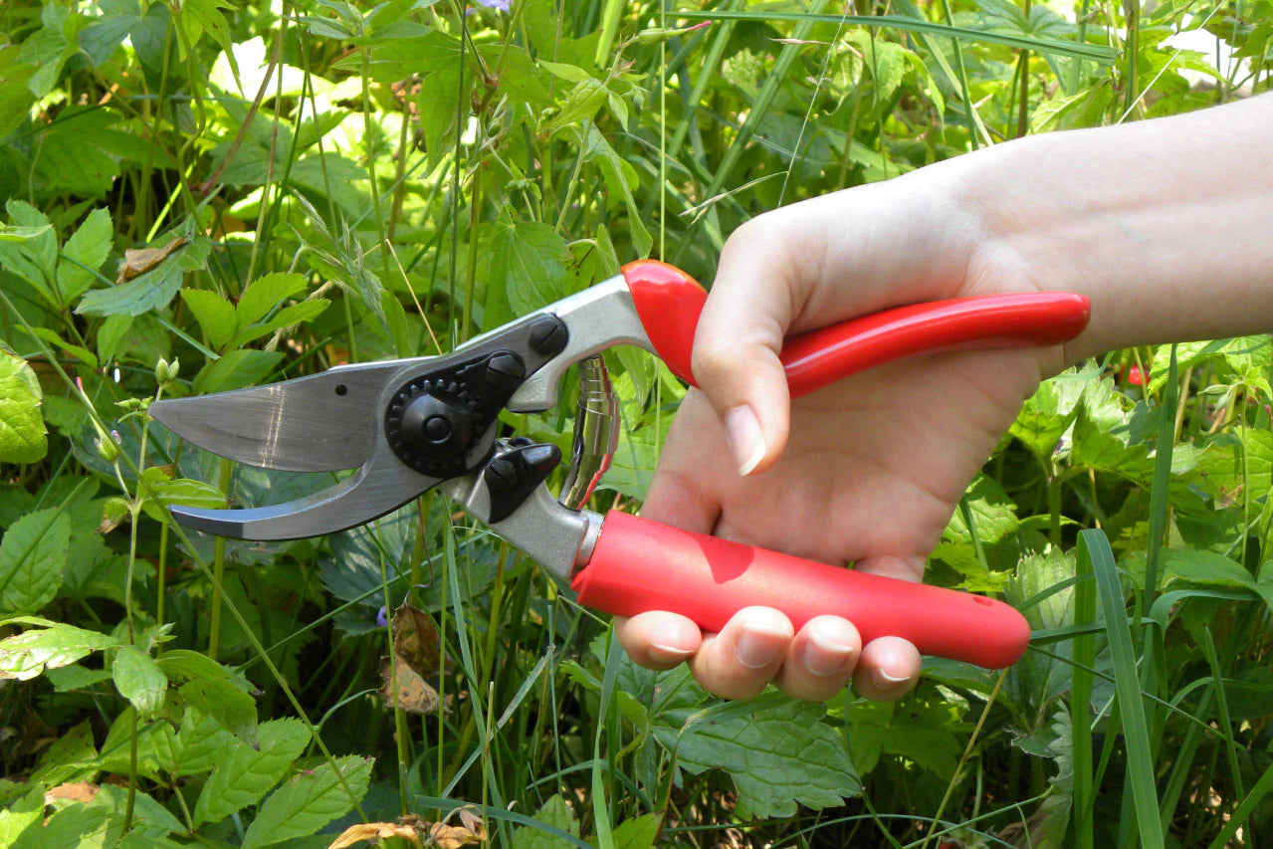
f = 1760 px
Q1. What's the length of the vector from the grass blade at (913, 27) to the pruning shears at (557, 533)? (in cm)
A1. 16.1

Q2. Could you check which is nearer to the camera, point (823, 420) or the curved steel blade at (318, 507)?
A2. curved steel blade at (318, 507)

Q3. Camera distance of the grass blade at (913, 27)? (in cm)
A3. 45.0

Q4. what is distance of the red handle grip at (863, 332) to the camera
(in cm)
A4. 41.1

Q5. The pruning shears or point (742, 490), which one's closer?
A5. pruning shears

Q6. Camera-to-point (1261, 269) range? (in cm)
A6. 44.5

